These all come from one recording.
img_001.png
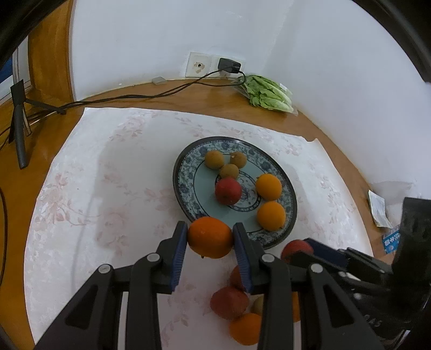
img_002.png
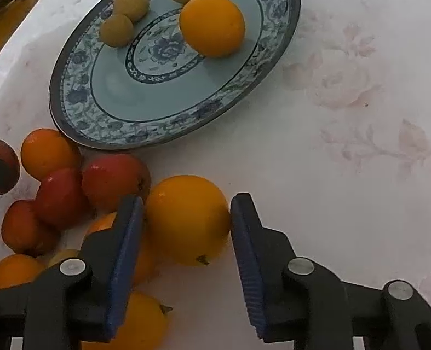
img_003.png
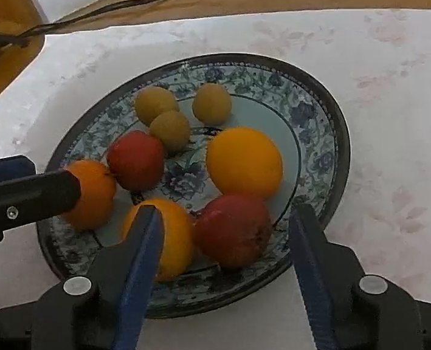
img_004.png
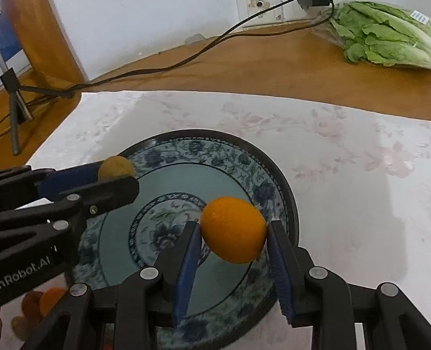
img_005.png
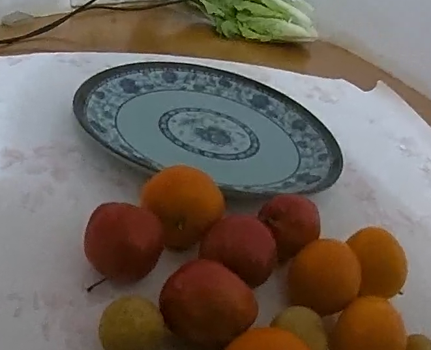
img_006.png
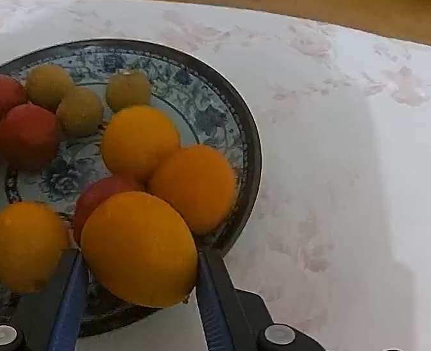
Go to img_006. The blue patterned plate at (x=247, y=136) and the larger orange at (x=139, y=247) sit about eight centimetres from each other.
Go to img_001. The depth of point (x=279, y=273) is six centimetres.
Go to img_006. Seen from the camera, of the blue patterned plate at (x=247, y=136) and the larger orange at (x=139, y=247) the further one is the blue patterned plate.
